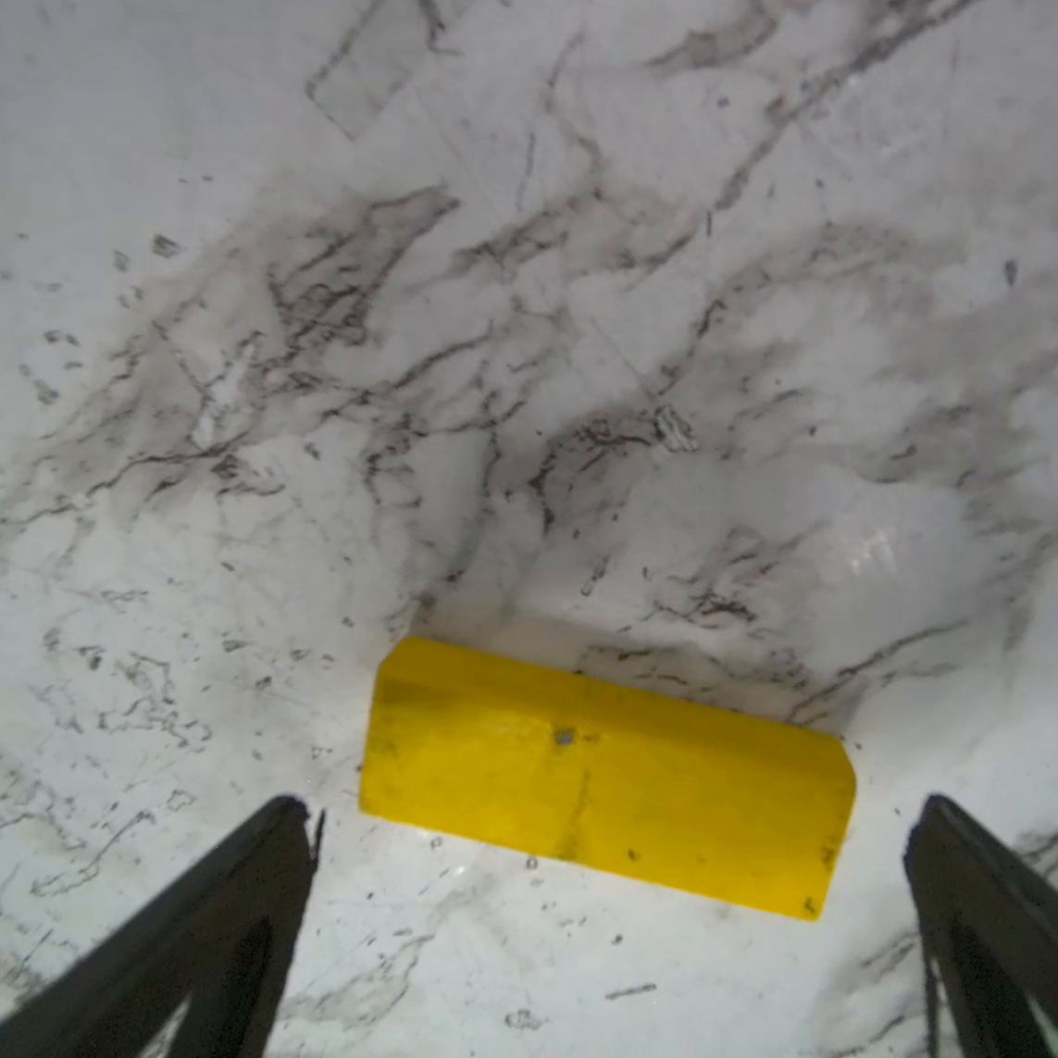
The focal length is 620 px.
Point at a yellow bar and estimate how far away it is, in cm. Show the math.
Pixel: (628, 782)
Edges: (370, 719), (844, 834)
Span in pixels = sqrt((844 - 370)**2 + (834 - 719)**2) = 488 px
Physical span ~ 9.0 cm
Depth = focal length * physical span / span in pixels = 620 * 9.0 / 488 = 11.4 cm
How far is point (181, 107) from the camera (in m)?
0.113
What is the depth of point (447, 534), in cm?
12.4
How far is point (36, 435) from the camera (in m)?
0.126
